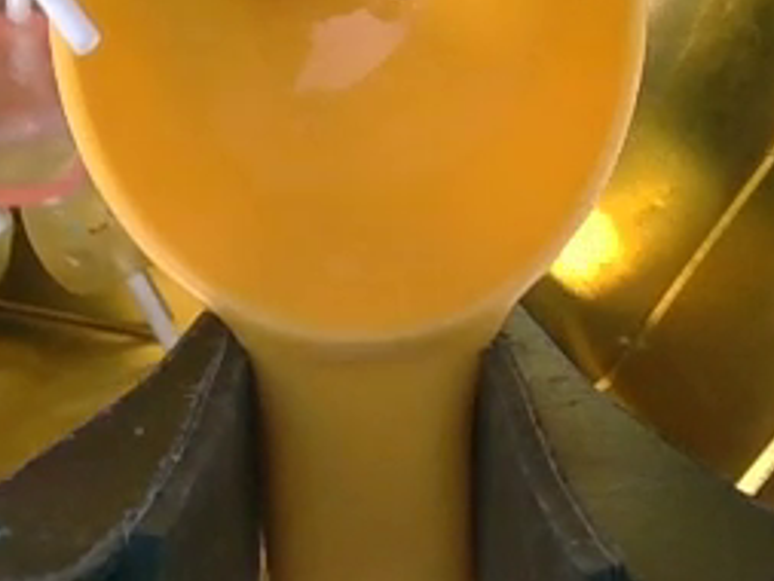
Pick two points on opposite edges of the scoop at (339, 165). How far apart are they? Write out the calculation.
Real size ≈ 5.0 cm
Opposite edges: (90, 165), (607, 165)
Apparent size = 607 - 90 = 517 px
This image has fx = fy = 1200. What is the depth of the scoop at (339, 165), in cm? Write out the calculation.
Depth = focal length × real size / apparent size = 1200 × 5.0 / 517 = 11.6 cm
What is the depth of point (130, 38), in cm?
12.0
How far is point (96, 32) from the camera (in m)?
0.116
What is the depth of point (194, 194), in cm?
11.8
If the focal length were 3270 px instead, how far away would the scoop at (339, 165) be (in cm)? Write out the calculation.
Depth = focal length × real size / apparent size = 3270 × 5.0 / 517 = 31.6 cm
